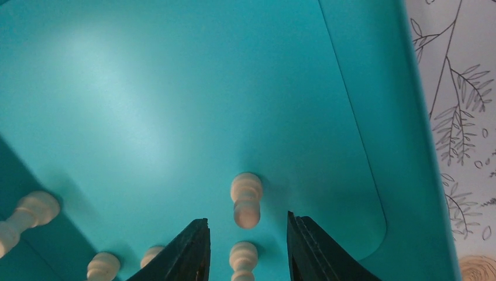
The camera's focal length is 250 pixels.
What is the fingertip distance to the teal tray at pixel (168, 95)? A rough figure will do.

Roughly 7 centimetres.

